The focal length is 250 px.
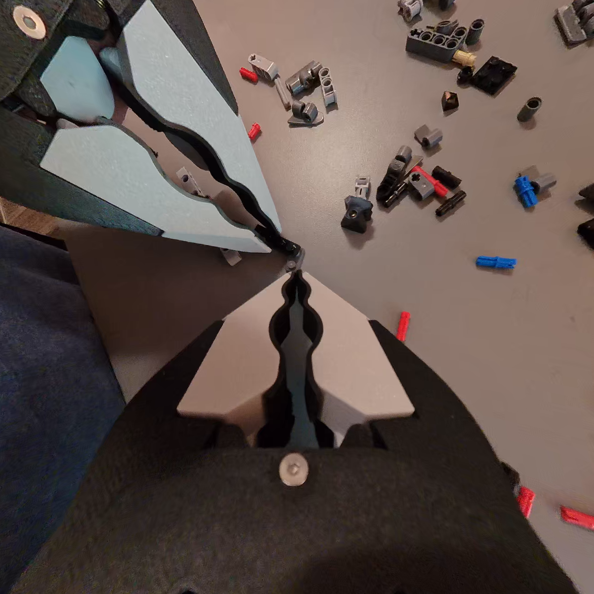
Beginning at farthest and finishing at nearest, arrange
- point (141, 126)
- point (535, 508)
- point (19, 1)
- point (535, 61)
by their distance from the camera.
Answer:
point (141, 126) → point (535, 61) → point (535, 508) → point (19, 1)

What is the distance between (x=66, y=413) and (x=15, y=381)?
0.030 meters

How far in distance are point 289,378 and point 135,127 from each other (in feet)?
0.795

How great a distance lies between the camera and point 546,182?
0.124 m

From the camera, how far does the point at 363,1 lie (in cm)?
17.1

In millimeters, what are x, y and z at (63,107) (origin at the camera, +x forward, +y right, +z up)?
(93, -87, 71)

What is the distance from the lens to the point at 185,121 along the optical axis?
9.8cm

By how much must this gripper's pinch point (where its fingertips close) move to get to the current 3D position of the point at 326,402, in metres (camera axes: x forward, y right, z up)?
(-0.082, 0.008, -0.044)

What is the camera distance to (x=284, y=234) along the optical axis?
0.162 m

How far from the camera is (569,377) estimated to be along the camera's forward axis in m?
0.116

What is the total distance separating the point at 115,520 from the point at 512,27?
269 mm

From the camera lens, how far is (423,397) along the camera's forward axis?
68 mm

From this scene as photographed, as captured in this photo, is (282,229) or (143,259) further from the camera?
(143,259)

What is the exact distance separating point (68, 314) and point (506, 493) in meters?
0.236

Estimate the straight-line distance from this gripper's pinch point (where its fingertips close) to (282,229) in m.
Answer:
0.033

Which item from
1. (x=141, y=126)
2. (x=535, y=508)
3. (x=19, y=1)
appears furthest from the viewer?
(x=141, y=126)

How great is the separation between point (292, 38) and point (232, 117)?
0.445ft

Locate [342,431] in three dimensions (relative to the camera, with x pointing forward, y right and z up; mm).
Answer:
(72, 13, -39)

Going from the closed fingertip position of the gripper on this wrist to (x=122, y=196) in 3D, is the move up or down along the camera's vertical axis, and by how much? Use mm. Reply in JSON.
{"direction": "up", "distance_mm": 23}

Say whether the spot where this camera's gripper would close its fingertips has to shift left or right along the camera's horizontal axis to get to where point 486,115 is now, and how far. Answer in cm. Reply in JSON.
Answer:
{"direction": "right", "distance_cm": 10.7}

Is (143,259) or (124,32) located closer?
(124,32)

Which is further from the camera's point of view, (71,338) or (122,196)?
(71,338)

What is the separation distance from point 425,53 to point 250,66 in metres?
0.121

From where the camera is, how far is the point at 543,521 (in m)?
0.111

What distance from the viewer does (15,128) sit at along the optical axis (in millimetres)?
73

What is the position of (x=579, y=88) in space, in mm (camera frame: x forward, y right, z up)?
(131, 149, 110)

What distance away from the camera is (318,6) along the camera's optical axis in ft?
0.591
